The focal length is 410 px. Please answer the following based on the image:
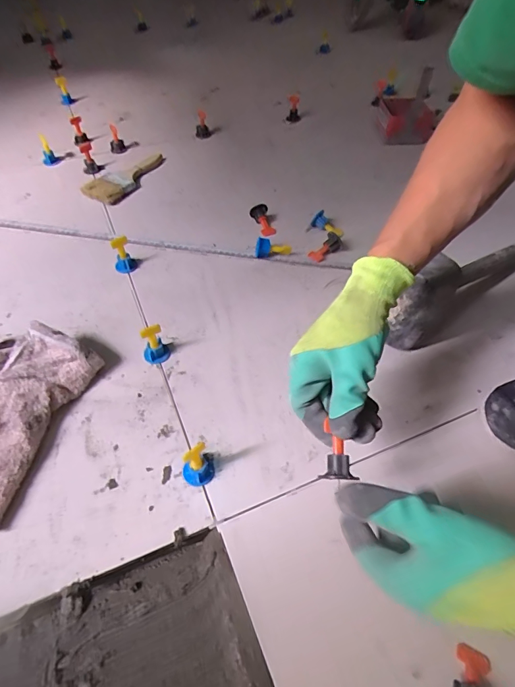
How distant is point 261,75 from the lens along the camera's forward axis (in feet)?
4.135

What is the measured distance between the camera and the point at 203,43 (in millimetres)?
1282

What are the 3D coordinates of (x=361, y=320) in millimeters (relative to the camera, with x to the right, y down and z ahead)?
(87, -20, 342)

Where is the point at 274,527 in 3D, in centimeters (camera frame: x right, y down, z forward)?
(1.7, 18.4, 40.9)

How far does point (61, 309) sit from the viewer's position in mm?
561

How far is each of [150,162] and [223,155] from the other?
0.513 ft

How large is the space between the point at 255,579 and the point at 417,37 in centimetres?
162.6

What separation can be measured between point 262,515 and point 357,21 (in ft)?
5.089

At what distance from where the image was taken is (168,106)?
1018 mm

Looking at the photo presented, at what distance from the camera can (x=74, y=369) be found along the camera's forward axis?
484mm

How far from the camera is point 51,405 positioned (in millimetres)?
464

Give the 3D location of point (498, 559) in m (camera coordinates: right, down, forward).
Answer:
(0.139, 0.125, 0.237)

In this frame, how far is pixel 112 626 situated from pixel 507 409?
0.458 meters

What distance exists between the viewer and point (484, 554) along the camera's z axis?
9.48 inches

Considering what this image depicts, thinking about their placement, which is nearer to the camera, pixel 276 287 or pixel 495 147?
pixel 495 147

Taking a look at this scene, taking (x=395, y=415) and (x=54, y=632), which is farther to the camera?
(x=395, y=415)

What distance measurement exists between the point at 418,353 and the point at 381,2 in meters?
1.395

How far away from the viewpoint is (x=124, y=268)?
62.6 cm

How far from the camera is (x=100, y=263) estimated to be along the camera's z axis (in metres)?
0.629

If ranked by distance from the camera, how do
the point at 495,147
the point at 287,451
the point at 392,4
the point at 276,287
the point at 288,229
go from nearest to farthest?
the point at 495,147
the point at 287,451
the point at 276,287
the point at 288,229
the point at 392,4

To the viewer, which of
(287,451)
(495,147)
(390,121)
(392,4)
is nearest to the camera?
(495,147)

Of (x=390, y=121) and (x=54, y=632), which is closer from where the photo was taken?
(x=54, y=632)

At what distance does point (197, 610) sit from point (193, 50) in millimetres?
1408
